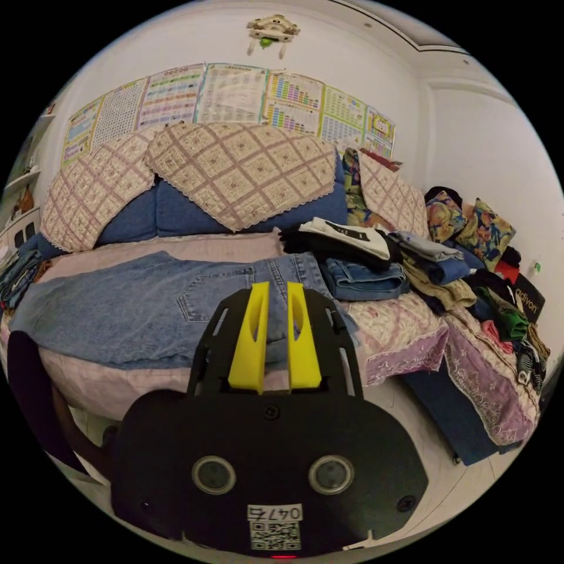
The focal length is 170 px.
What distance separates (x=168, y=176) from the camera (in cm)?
73.7

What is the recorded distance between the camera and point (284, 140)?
881mm

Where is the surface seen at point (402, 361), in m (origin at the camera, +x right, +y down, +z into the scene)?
(0.511, 0.324, 0.560)

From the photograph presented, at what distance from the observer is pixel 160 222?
0.83 metres

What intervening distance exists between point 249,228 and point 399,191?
153.7 centimetres

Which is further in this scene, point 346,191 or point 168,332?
point 346,191

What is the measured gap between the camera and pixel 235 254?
74.1 cm

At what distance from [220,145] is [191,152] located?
7.18 inches

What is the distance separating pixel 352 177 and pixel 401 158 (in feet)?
4.66

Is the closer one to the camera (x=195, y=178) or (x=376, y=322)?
(x=376, y=322)

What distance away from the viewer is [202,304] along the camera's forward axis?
16.10 inches

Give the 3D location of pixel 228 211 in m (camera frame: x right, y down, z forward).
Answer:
(-0.323, -0.430, 0.872)

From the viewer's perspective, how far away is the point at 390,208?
4.084 feet

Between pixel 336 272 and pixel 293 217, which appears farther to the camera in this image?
pixel 293 217

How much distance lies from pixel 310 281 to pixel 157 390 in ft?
1.62

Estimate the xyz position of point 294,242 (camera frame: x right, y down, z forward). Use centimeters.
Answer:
(4.4, -17.9, 67.0)

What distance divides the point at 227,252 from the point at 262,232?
0.33 metres

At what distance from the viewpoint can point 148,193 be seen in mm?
745

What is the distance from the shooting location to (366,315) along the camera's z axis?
0.52 m

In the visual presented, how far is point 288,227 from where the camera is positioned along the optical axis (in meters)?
1.01

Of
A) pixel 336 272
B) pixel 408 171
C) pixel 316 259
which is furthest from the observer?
pixel 408 171

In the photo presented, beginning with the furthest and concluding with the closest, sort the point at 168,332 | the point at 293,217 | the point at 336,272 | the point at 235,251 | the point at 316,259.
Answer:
the point at 293,217
the point at 235,251
the point at 316,259
the point at 336,272
the point at 168,332

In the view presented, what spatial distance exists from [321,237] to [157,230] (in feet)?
3.32
